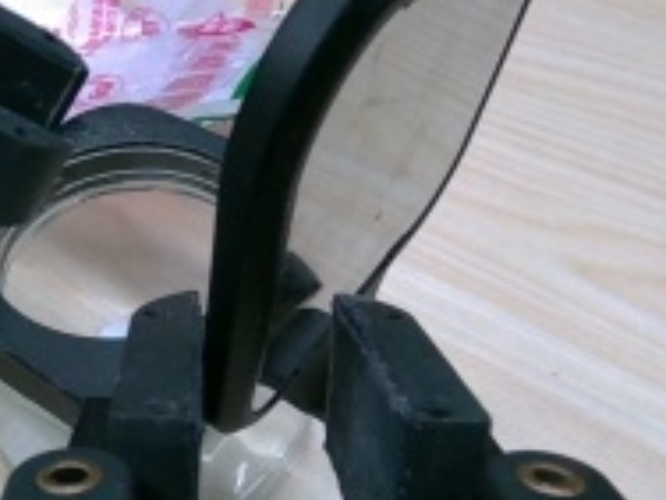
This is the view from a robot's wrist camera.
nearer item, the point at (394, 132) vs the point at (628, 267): point at (394, 132)
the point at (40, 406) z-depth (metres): 0.133
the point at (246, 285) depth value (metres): 0.087
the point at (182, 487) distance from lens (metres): 0.071
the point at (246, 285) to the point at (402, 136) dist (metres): 0.040
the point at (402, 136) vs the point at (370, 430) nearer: point at (370, 430)
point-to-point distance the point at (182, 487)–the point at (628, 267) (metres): 0.231
